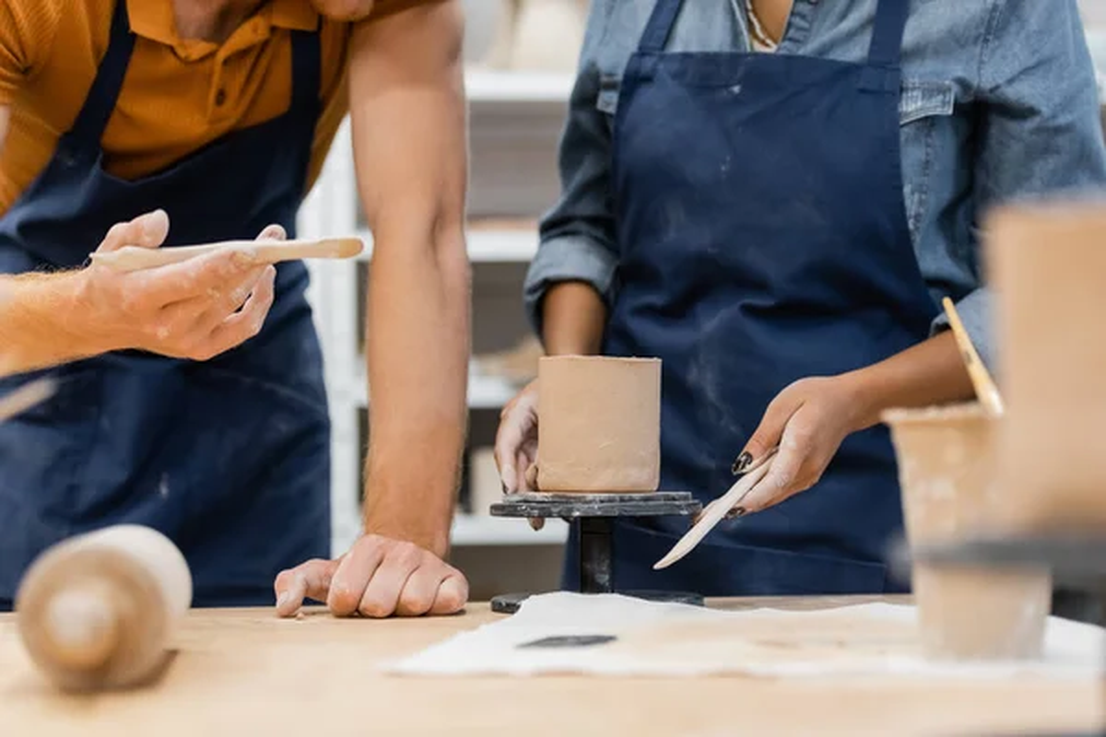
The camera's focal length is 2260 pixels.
**How long is the wooden modeling tool located at column 255, row 247, measured along its longest visible side, in m? A rough figure will do.**
Around 0.2 metres, longest side.

**How far is the blurred ceramic cup located at column 957, row 516 from me, looking through this camera, in m? A rough figure will do.**
The blurred ceramic cup located at column 957, row 516 sits about 1.3 metres away.

